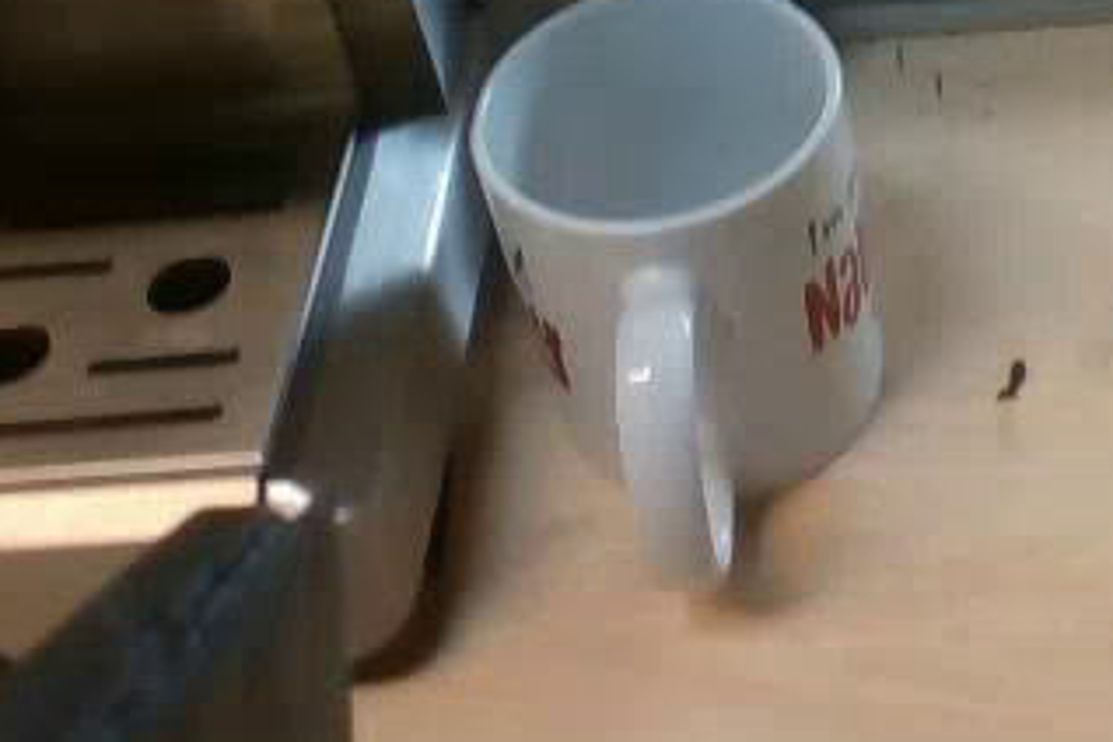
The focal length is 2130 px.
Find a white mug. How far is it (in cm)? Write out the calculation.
Position in the image: (663, 138)
Opposite edges: (538, 328), (858, 226)
Apparent span = sqrt((858 - 538)^2 + (328 - 226)^2) = 336 px
Physical span ≈ 7.3 cm
Depth = focal length * physical span / apparent span = 2130 * 7.3 / 336 = 46.3 cm
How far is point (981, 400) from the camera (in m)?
0.512
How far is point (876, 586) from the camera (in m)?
0.475
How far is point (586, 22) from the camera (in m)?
0.488
